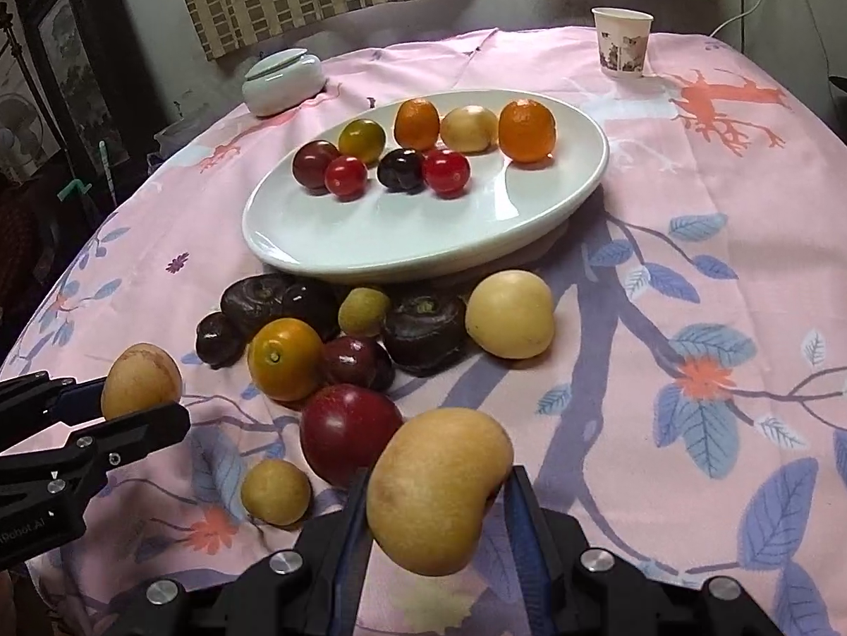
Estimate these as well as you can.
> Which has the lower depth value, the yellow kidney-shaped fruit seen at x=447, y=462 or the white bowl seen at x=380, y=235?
Closer: the yellow kidney-shaped fruit
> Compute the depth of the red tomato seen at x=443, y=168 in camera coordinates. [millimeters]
The camera is 254 millimeters from the red tomato seen at x=443, y=168.
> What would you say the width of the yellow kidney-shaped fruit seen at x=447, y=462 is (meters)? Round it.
It measures about 0.03 meters.
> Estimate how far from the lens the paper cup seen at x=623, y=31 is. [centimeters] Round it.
Roughly 34 centimeters.
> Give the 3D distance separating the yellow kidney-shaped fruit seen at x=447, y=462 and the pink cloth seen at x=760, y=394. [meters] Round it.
Estimated: 0.14 meters.
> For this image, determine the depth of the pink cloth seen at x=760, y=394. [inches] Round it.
I'd estimate 6 inches.
